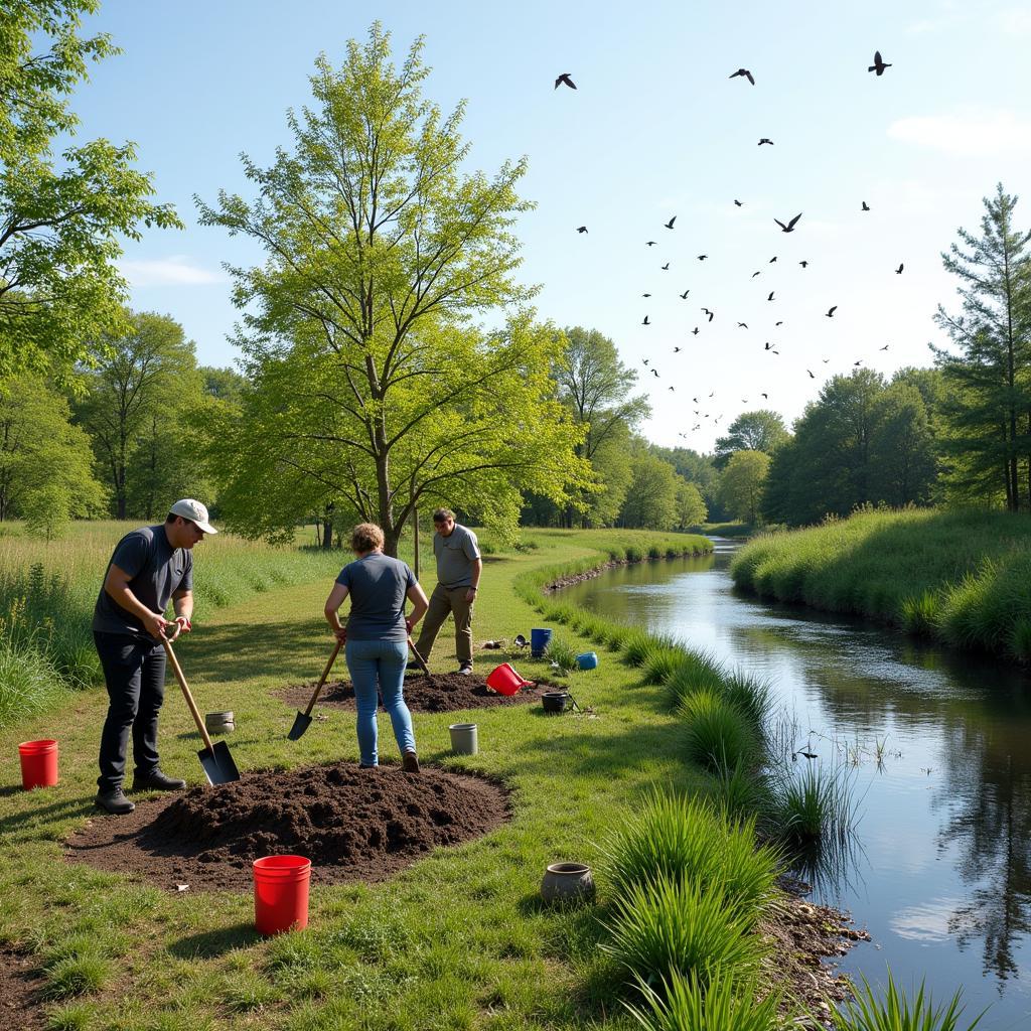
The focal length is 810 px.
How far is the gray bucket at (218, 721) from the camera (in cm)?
845.3
